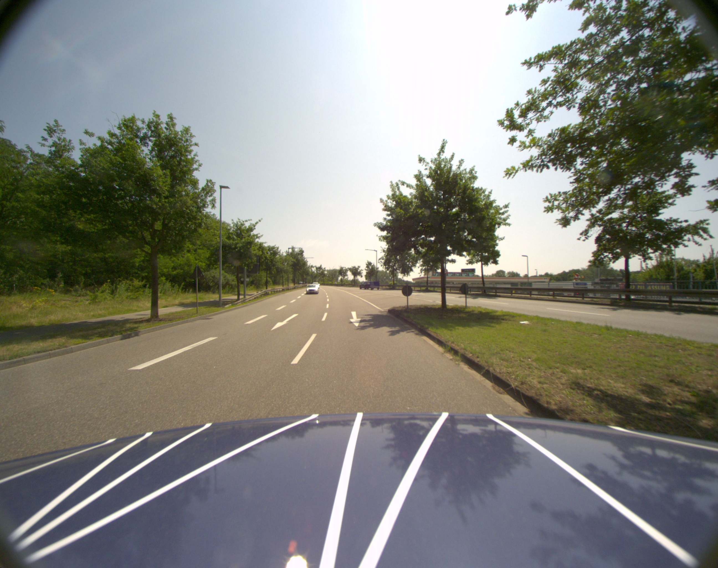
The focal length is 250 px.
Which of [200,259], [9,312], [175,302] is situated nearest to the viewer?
[9,312]

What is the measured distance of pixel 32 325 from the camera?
10.3 m

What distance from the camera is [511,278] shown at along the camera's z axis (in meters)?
58.5

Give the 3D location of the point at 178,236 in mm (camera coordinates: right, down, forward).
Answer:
(-8551, -2333, 11853)

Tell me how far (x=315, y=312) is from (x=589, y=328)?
1254cm

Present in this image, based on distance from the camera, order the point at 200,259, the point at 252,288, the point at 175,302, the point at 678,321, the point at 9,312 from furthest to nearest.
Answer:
the point at 252,288 → the point at 200,259 → the point at 175,302 → the point at 9,312 → the point at 678,321

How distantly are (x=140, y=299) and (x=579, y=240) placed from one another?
105 ft

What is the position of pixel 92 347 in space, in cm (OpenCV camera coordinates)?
(-799, 179, 752)

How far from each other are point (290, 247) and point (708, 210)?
165 feet

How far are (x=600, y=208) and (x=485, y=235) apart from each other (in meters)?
7.08

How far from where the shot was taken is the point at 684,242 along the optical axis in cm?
1228

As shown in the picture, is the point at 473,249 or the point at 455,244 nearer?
the point at 455,244

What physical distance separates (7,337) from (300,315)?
1043 cm

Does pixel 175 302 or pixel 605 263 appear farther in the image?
pixel 175 302

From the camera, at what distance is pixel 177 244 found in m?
12.6

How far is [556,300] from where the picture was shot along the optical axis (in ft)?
54.1

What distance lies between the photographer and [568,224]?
3.80 m

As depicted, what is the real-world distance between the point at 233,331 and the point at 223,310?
26.7 ft

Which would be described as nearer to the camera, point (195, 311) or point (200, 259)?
point (195, 311)

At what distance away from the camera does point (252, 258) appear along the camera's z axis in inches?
956

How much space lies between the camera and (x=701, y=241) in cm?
1186

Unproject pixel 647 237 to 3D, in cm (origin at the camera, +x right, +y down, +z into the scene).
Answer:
(1459, -250, 1282)

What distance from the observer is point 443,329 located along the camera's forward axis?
25.8ft
